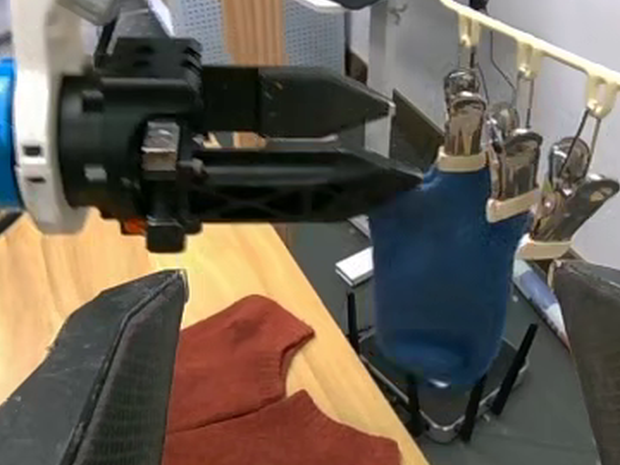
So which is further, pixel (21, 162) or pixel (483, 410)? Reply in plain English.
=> Of pixel (21, 162) and pixel (483, 410), the camera is farther from pixel (483, 410).
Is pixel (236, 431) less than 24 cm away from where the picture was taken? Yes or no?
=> no
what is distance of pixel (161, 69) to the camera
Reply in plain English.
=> The distance from the camera to pixel (161, 69) is 21.5 cm.
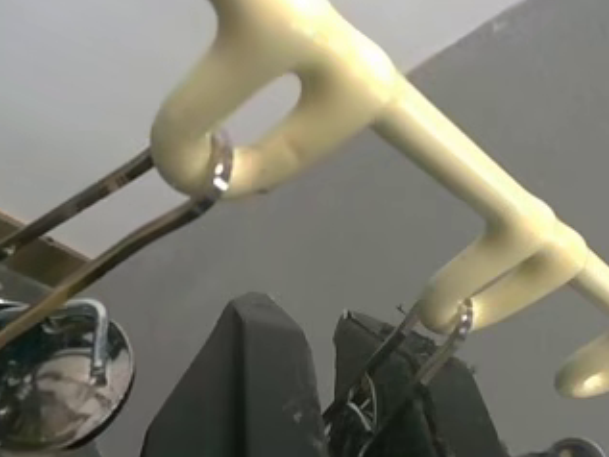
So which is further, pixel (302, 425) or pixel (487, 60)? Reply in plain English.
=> Of pixel (302, 425) and pixel (487, 60), the camera is farther from pixel (487, 60).
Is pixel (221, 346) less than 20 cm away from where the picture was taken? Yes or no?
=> yes
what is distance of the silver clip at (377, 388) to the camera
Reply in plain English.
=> The distance from the camera to the silver clip at (377, 388) is 8.3 cm.
